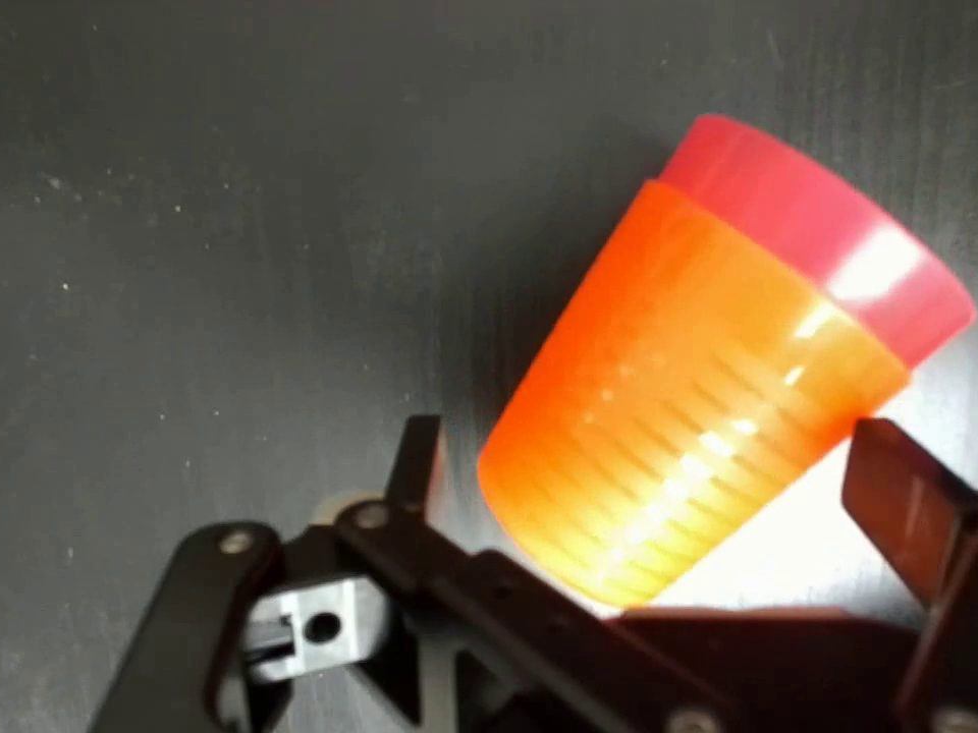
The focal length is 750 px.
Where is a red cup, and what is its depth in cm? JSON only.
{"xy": [817, 228], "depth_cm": 13.4}
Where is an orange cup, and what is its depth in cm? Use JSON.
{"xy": [680, 406], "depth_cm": 14.4}
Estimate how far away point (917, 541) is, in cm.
13.4
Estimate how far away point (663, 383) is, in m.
0.14
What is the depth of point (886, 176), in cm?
21.1
